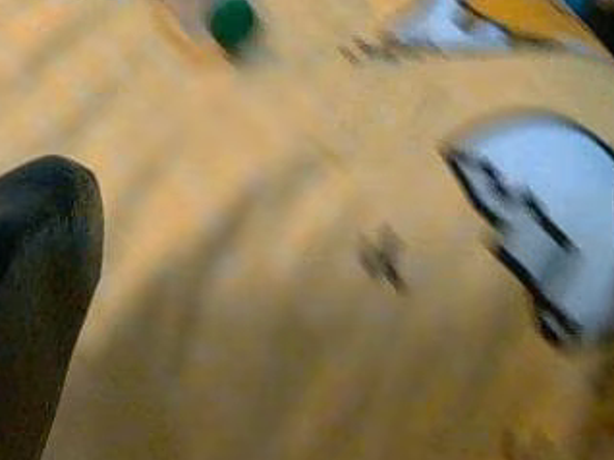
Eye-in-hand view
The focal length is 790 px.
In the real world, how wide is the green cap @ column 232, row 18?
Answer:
2.8 cm
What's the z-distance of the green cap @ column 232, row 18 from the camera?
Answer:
43.0 cm
